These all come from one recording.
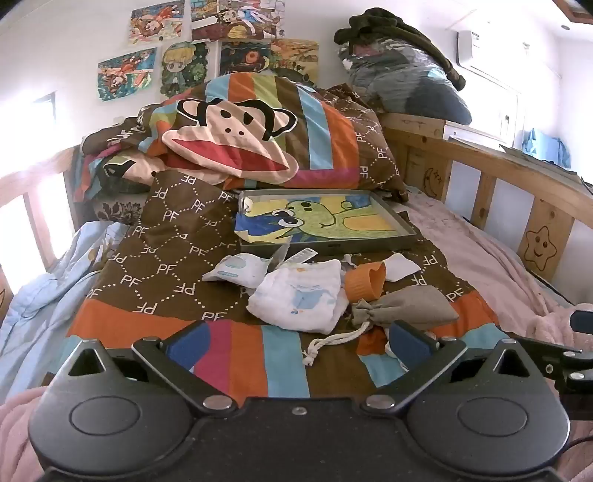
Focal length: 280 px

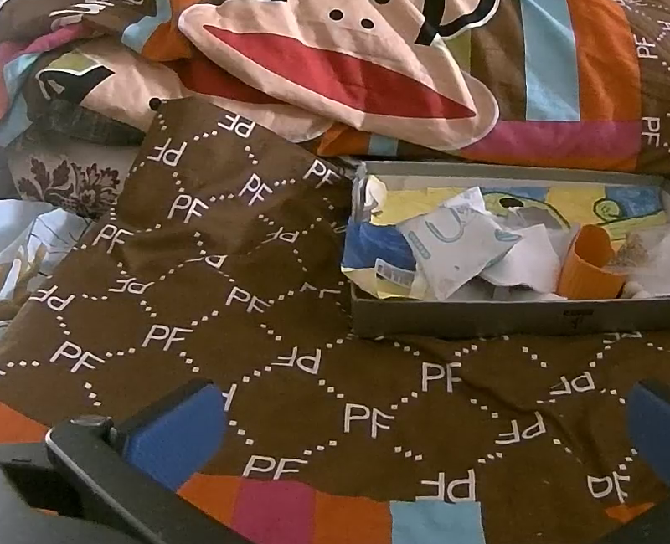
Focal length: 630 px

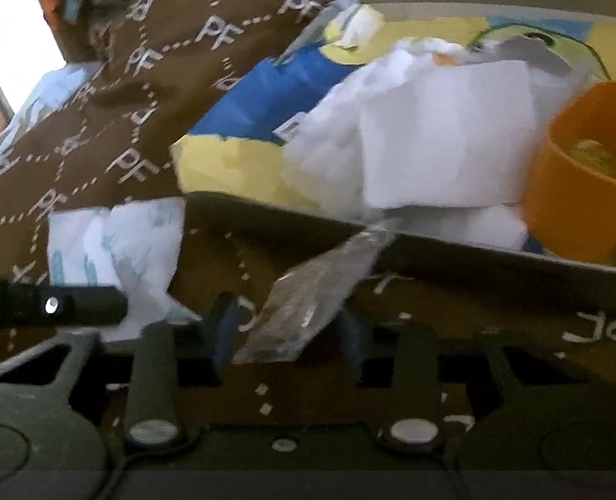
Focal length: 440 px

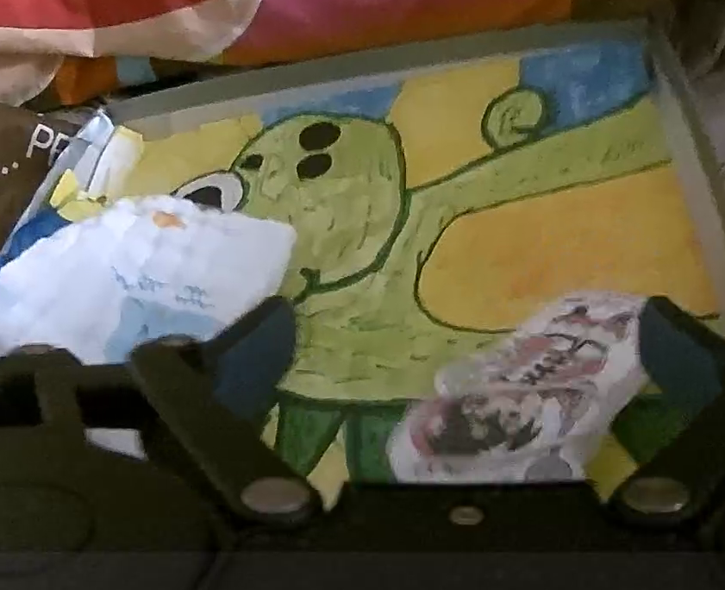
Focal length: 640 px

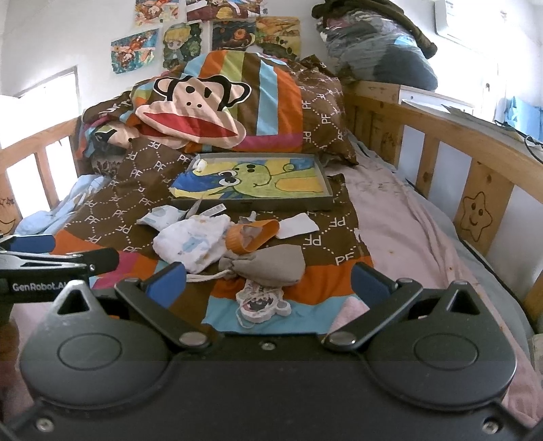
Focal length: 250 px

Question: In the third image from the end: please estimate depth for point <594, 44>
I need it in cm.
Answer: 28.7 centimetres

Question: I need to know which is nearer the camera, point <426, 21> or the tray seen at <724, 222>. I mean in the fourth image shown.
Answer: the tray seen at <724, 222>

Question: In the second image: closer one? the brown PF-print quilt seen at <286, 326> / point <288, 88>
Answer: the brown PF-print quilt seen at <286, 326>

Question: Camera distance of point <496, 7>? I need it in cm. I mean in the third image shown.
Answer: 33.6 centimetres

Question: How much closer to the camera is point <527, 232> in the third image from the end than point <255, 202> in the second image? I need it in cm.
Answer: 45.0 centimetres

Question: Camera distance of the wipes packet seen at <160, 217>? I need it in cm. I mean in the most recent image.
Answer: 47.0 centimetres

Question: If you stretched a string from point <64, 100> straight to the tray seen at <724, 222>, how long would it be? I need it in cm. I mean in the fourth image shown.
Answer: 38.8 centimetres

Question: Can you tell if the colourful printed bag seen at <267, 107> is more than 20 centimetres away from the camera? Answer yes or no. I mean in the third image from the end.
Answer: yes

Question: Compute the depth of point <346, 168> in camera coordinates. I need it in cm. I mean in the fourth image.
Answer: 30.2 centimetres

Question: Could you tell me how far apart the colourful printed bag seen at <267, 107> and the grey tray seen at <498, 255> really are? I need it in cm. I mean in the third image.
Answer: 19.4 centimetres

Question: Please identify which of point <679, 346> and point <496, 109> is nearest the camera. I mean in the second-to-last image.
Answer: point <679, 346>

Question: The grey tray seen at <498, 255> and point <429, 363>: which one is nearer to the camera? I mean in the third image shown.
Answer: point <429, 363>

